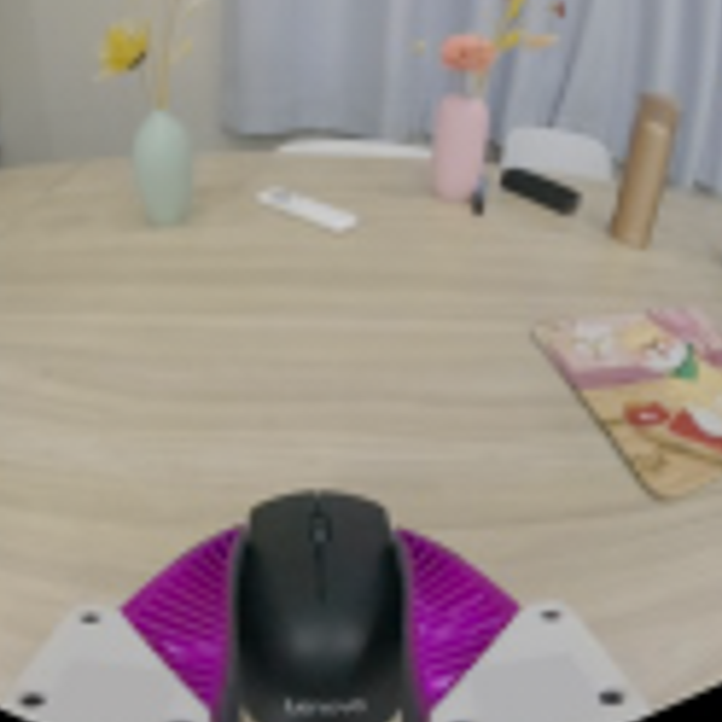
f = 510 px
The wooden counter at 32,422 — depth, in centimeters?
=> About 29.9 cm.
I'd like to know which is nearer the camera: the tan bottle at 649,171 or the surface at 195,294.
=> the surface at 195,294
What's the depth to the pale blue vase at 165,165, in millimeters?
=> Maybe 494 mm.
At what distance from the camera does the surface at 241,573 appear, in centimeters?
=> It's roughly 12.1 cm from the lens.
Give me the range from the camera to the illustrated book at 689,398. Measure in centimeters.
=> Somewhere near 37.3 cm.
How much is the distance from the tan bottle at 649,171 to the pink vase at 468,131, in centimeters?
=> They're about 25.0 cm apart.
